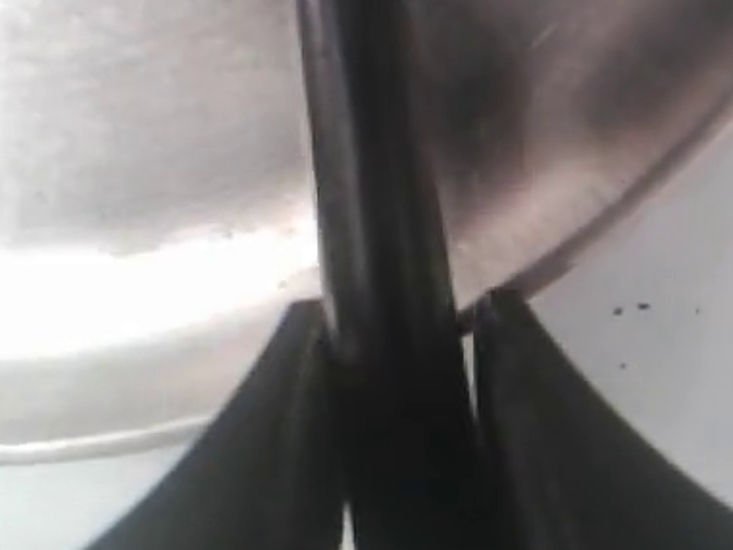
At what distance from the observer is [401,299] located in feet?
0.332

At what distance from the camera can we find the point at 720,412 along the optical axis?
151 mm

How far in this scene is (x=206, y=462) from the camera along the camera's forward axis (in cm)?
8.0

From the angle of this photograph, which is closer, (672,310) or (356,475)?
(356,475)

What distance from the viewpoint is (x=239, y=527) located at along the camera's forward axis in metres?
0.071

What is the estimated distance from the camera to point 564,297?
146 mm

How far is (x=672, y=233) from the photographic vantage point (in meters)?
0.143

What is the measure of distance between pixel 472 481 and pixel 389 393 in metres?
0.013

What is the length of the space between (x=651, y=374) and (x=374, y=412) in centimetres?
6.4

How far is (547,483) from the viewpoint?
0.245 feet

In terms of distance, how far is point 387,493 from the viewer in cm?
10.4

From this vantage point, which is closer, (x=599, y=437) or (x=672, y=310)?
(x=599, y=437)

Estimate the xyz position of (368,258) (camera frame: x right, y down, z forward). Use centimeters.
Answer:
(0.0, -0.2, 10.1)

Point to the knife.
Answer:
(360, 87)

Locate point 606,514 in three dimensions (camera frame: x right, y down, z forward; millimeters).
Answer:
(17, 17, 70)

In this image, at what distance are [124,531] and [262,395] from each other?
22 millimetres
